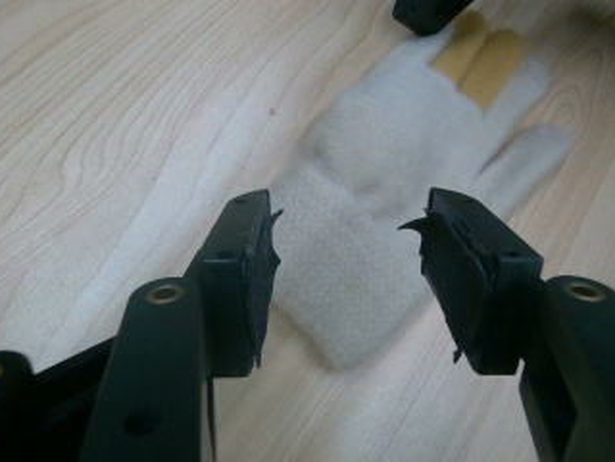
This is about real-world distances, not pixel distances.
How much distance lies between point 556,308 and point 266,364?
11.6 cm

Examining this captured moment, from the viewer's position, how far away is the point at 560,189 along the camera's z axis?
206 millimetres

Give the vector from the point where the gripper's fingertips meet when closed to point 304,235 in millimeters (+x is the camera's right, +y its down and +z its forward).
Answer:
(-9, 7, 70)

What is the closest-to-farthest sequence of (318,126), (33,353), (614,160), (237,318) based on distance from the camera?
1. (237,318)
2. (33,353)
3. (318,126)
4. (614,160)

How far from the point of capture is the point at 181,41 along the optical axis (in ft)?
0.681

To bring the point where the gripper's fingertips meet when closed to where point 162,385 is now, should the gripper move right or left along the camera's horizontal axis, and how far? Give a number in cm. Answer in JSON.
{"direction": "left", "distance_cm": 2.8}

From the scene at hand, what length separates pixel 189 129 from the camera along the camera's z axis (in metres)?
0.191

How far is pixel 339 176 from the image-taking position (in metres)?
0.185

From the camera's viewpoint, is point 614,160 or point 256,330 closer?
point 256,330

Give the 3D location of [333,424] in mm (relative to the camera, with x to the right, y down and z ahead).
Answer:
(10, 73, 156)

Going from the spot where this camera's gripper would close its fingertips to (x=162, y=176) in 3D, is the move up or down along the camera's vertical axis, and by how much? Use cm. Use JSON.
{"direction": "up", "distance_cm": 1.9}

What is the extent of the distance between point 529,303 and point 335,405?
0.102 m

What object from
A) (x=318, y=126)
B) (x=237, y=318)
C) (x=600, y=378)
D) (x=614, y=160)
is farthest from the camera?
(x=614, y=160)

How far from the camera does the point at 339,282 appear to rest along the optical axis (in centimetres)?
17.5

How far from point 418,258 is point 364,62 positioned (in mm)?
108

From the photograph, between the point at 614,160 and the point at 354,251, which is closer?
the point at 354,251

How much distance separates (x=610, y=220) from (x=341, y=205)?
13.9 centimetres

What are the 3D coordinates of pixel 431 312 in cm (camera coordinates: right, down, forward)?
(5.3, 3.5, 17.6)

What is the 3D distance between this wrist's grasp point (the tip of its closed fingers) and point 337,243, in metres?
0.073

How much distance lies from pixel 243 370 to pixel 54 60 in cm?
18.6

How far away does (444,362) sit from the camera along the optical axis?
16.9cm

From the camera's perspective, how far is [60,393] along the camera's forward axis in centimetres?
6.6

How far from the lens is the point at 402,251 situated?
18.4 cm

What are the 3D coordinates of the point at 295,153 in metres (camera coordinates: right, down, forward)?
(-0.006, -0.036, 0.195)

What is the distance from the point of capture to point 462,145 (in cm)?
20.3

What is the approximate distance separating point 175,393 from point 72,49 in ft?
0.661
